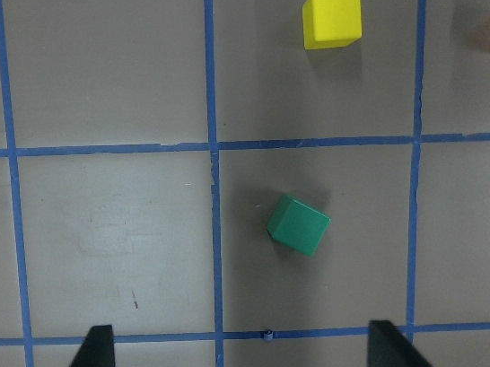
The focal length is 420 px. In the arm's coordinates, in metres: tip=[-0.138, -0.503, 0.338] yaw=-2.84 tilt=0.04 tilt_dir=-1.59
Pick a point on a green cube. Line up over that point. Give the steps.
Green cube: at (297, 225)
Going straight down, the gripper lands at: (214, 208)
Offset right in the image ~ 0.089 m
Offset up in the image ~ -0.014 m
Image right, in the arm's axes = (cos(yaw), sin(yaw)) = (cos(-2.84), sin(-2.84)) = (-0.955, -0.297)
Image up, in the arm's axes = (-sin(yaw), cos(yaw)) = (0.297, -0.955)
Move = offset right * image right + offset up * image up = 0.089 * (-0.955, -0.297) + (-0.014) * (0.297, -0.955) = (-0.089, -0.013) m
New position = tip + move = (-0.138, -0.503) + (-0.089, -0.013) = (-0.227, -0.516) m
Length of the move = sqrt((-0.089)**2 + (-0.013)**2) = 0.090 m
Already lined up (within 0.02 m)? 0.090 >= 0.02, so no
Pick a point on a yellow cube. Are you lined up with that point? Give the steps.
Yellow cube: at (331, 13)
Going straight down, the gripper lands at: (214, 208)
Offset right in the image ~ 0.123 m
Offset up in the image ~ 0.209 m
Image right, in the arm's axes = (cos(yaw), sin(yaw)) = (cos(-2.84), sin(-2.84)) = (-0.955, -0.297)
Image up, in the arm's axes = (-sin(yaw), cos(yaw)) = (0.297, -0.955)
Move = offset right * image right + offset up * image up = 0.123 * (-0.955, -0.297) + 0.209 * (0.297, -0.955) = (-0.055, -0.236) m
New position = tip + move = (-0.138, -0.503) + (-0.055, -0.236) = (-0.193, -0.739) m
Length of the move = sqrt((-0.055)**2 + (-0.236)**2) = 0.242 m
Lined up (within 0.02 m)? 0.242 >= 0.02, so no
